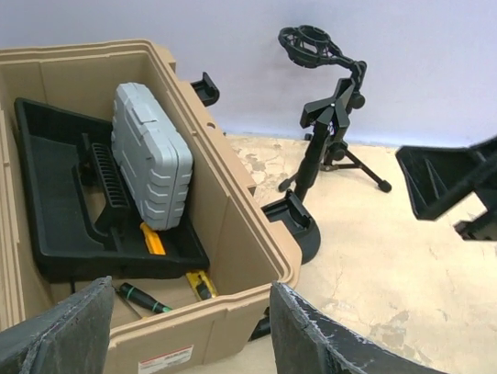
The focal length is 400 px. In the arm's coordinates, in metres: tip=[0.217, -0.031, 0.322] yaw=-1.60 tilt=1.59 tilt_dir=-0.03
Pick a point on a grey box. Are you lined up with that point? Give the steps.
Grey box: at (150, 154)
Where the gripper would land if lowered straight down: below the image
Gap right in the image ~ -0.048 m
Gap up in the image ~ 0.280 m
Image right, in the arm's axes = (cos(yaw), sin(yaw)) = (cos(-1.60), sin(-1.60)) = (-0.029, -1.000)
Image up, in the arm's axes = (-sin(yaw), cos(yaw)) = (1.000, -0.029)
Move = gap right * image right + gap up * image up = -0.048 * (-0.029, -1.000) + 0.280 * (1.000, -0.029) = (0.281, 0.040) m
Target = tip + move = (0.217, -0.031) + (0.281, 0.040) = (0.498, 0.009) m
Distance to move = sqrt(0.281**2 + 0.040**2) = 0.284 m
Lined up (within 0.02 m)? 0.284 >= 0.02, so no
